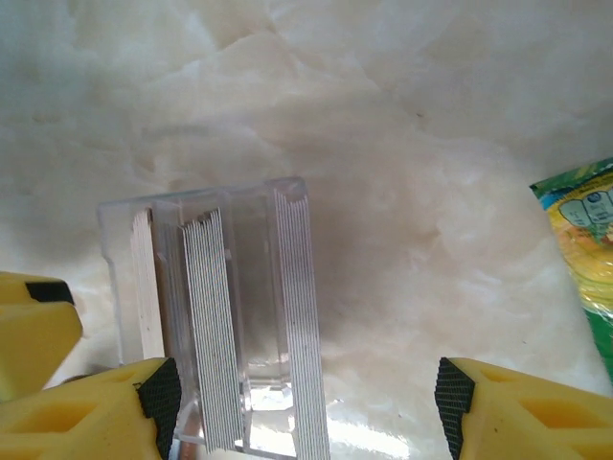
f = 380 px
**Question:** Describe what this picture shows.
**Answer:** A clear plastic holder with stacks of thin, pale cards or sheets standing on edge sits on a pale marbled surface, with a yellow and green packet at the right and yellow gripper fingers at the bottom.

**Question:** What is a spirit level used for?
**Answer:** A spirit level is used to check whether a surface is perfectly horizontal or vertical.

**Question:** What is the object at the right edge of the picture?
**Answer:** It is a shiny yellow and green printed packet, only partly in view.

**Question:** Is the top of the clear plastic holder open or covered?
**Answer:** The top of the clear plastic holder is open.

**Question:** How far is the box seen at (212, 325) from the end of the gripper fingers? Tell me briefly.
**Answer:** Something like 5.4 cm.

